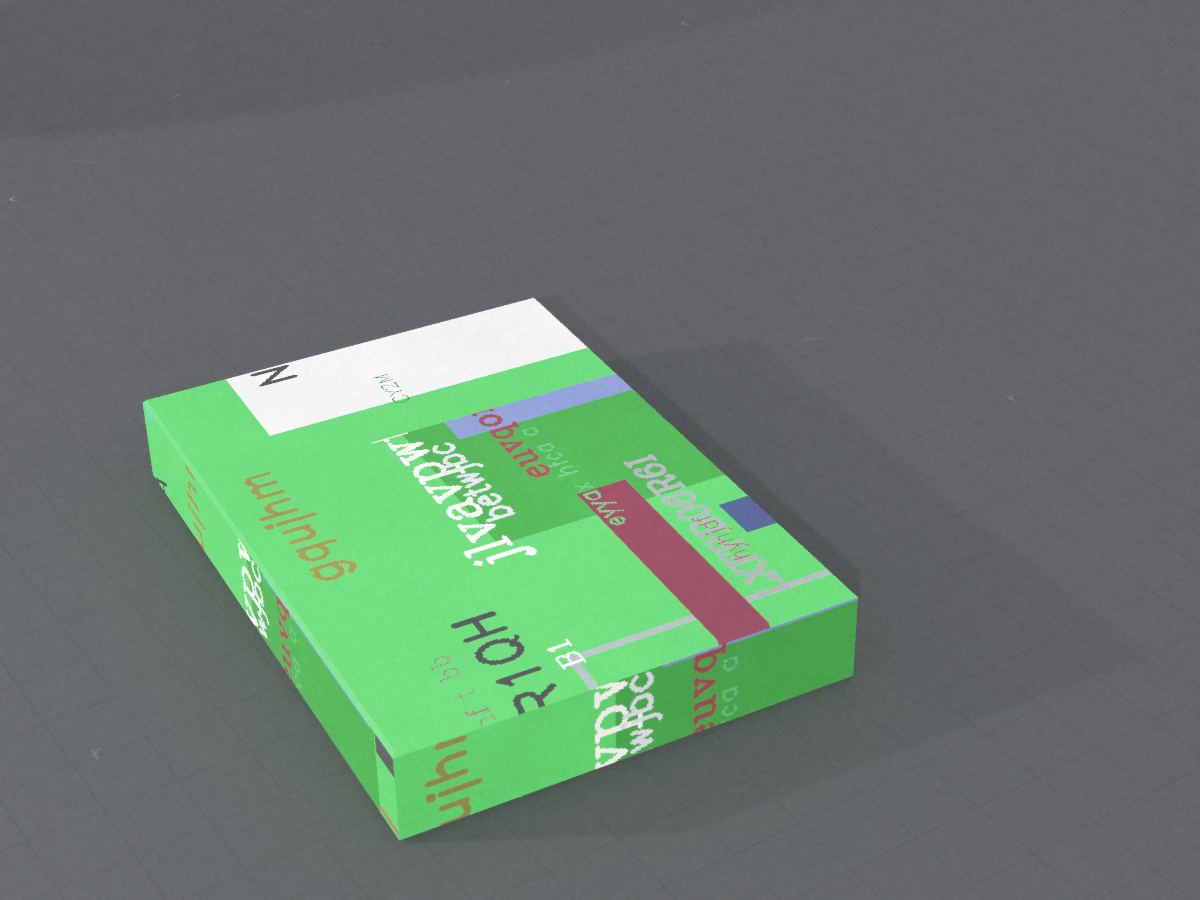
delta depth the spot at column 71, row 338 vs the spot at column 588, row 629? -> about 138 mm
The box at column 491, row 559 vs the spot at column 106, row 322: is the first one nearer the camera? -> yes
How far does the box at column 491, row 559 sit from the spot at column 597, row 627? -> about 31 mm
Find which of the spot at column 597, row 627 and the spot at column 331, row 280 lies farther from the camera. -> the spot at column 331, row 280
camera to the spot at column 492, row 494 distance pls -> about 452 mm
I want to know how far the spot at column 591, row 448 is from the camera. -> about 467 mm
